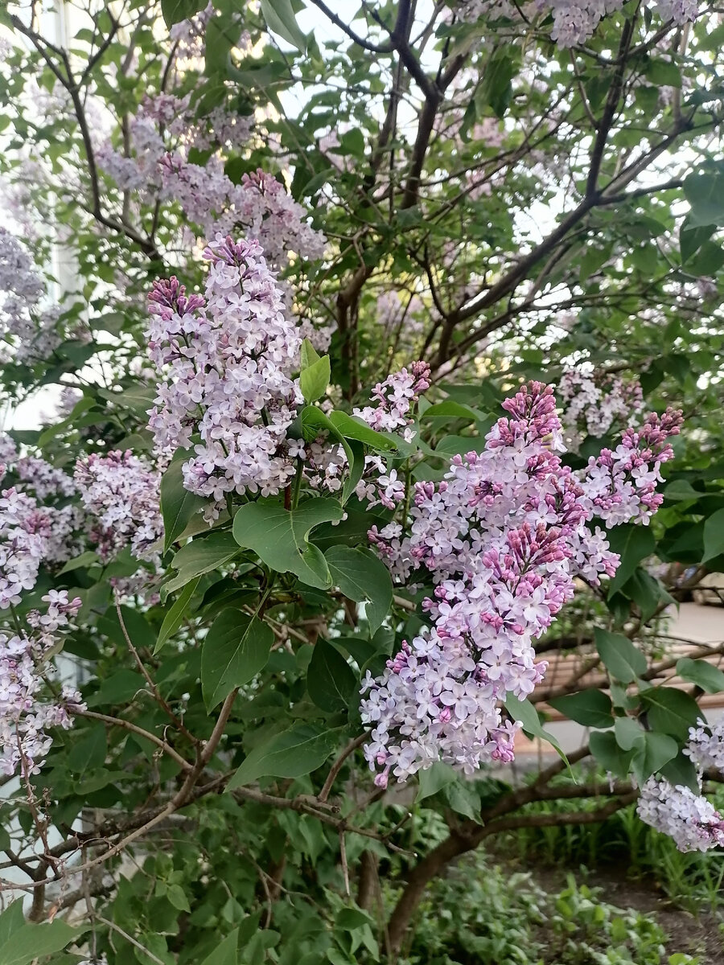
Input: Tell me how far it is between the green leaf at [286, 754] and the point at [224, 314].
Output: Approx. 24.5 centimetres
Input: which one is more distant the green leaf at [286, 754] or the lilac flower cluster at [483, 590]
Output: The green leaf
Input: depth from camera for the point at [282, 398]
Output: Approx. 47.3 centimetres
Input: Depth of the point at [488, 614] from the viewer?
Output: Approx. 42.8 centimetres
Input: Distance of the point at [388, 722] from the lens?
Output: Approx. 46.9 centimetres
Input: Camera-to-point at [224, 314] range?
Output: Approx. 45.5 centimetres
